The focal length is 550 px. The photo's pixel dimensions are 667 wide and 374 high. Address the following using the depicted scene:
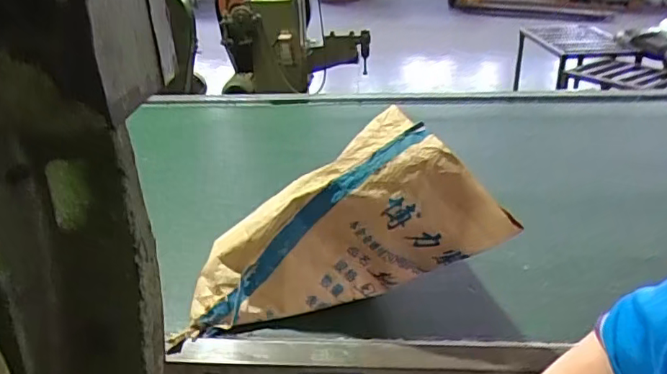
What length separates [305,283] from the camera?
0.811 meters

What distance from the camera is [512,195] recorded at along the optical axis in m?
1.288

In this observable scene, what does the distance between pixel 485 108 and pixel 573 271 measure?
643mm

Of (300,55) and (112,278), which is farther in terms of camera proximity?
(300,55)

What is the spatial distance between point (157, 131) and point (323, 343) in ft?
2.870

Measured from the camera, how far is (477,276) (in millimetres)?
883

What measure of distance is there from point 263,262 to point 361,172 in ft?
0.646

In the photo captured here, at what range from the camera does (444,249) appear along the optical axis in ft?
2.522

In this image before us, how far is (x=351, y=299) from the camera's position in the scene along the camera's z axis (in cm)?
84.0

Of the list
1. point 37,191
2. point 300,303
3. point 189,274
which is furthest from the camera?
point 189,274

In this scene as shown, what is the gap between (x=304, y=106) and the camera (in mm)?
1569

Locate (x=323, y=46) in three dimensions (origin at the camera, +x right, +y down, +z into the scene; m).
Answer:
(-0.041, -0.547, 2.132)

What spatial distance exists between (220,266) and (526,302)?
474 millimetres

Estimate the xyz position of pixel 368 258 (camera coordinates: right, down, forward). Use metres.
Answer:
(0.052, 0.106, 0.810)

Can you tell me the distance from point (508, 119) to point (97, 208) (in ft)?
4.428

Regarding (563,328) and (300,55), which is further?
(300,55)

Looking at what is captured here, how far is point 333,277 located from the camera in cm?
81.5

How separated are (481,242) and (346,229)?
0.188 metres

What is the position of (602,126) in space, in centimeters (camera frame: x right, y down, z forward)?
(70.2, -15.9, 143.2)

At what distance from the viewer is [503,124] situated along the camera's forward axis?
1.379m

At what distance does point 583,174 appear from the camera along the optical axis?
1353 millimetres

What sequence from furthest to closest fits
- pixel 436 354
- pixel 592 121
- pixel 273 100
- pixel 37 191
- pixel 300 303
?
pixel 273 100 → pixel 592 121 → pixel 300 303 → pixel 436 354 → pixel 37 191

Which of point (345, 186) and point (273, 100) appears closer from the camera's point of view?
point (345, 186)
